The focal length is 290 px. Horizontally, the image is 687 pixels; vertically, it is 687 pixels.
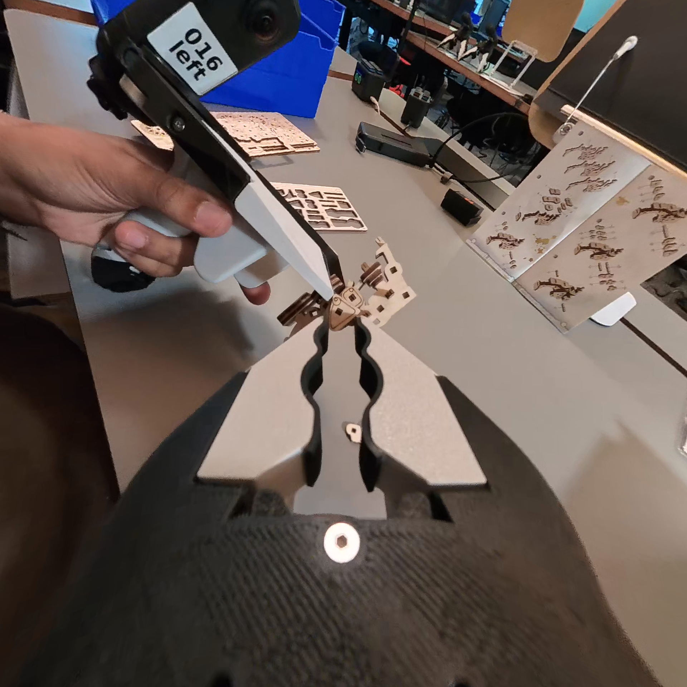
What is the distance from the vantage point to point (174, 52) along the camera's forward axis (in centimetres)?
16.0

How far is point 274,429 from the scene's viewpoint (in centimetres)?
7.5

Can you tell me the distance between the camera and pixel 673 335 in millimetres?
435

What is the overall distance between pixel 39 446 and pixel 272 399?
0.495ft

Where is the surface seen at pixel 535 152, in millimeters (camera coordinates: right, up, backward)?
(1119, 1113, -1680)

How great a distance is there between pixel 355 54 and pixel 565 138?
3.353 m

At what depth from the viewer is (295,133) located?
42.9cm

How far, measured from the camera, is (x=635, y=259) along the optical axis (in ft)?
0.989

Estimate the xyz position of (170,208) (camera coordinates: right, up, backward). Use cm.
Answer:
(-8.6, 6.7, -14.3)

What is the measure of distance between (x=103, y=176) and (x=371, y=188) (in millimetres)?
353

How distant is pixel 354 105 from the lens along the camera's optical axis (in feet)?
2.018

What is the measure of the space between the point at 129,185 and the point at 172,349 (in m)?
0.099

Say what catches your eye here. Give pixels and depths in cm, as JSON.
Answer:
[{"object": "blue bin", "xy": [282, 74], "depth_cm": 42.8}, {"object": "propped instruction sheet", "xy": [595, 230], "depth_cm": 32.4}, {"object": "model", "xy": [388, 290], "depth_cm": 15.7}]

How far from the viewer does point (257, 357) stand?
0.699 feet

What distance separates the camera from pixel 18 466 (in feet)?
0.455

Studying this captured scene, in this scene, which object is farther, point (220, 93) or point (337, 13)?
point (337, 13)

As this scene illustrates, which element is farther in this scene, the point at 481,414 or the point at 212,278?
the point at 212,278

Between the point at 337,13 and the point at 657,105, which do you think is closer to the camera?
the point at 657,105
